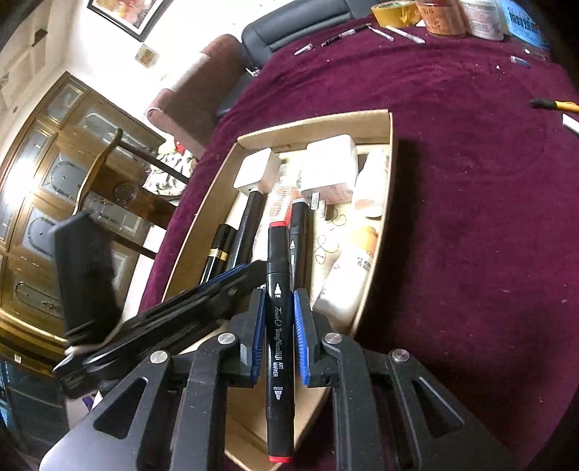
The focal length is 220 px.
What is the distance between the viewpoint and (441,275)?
115 millimetres

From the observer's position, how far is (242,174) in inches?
9.87

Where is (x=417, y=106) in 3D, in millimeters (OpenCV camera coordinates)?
(146, -137, 169)

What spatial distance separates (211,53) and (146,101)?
64.90 inches

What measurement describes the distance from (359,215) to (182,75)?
56.20 inches

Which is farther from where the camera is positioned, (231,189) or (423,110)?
(231,189)

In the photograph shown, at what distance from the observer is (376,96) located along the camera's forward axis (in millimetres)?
208

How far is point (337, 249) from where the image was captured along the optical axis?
0.17m

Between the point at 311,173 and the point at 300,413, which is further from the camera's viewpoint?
the point at 311,173

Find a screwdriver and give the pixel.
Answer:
(554,105)

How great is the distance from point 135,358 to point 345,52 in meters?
0.49

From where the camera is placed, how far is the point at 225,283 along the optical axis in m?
0.14

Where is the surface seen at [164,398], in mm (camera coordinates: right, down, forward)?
(-35, 50, 49)

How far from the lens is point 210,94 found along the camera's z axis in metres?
1.16

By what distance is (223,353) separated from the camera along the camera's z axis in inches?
2.77

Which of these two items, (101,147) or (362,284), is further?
(101,147)

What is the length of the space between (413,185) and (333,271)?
9.6cm

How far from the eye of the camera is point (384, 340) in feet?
0.40

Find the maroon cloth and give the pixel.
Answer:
(470,217)
